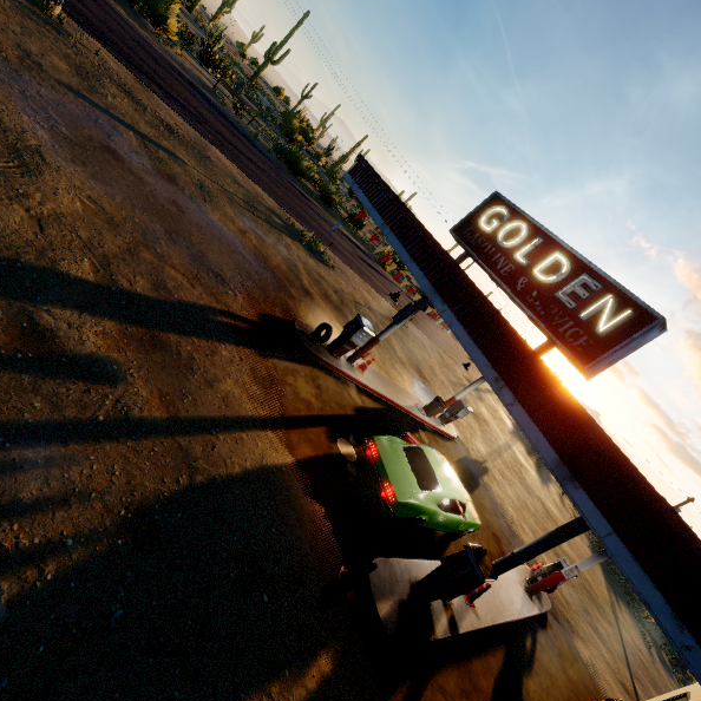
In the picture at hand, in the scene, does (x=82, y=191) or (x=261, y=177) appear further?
(x=261, y=177)

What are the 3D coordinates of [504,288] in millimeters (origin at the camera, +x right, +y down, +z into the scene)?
(3503, -1412, 8462)

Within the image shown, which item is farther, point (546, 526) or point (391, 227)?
point (546, 526)

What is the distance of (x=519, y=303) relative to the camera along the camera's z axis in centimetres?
807

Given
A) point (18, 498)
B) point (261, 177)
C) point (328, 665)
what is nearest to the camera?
point (18, 498)

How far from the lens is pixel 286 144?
121 ft

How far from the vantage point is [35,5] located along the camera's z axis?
11.5 m

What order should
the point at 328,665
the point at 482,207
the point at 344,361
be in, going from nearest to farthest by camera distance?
the point at 328,665 → the point at 482,207 → the point at 344,361

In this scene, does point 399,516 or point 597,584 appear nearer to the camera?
point 399,516

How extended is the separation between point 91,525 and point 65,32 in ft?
51.0

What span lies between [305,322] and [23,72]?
29.3ft

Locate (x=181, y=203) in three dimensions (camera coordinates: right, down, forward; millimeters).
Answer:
(-4905, -4276, 11087)

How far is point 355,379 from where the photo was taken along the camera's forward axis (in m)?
12.8

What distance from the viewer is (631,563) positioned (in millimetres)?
3857

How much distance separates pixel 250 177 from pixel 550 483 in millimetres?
34141

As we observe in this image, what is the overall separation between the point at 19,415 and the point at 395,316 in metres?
9.85

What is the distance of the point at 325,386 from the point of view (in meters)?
10.9

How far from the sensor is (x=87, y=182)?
8205 mm

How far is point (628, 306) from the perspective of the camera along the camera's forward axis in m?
6.75

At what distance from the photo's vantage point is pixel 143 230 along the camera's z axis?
342 inches

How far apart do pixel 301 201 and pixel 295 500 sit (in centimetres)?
2206

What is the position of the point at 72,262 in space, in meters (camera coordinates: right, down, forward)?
(-4.61, -1.46, 6.40)

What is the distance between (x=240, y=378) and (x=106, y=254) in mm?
3379
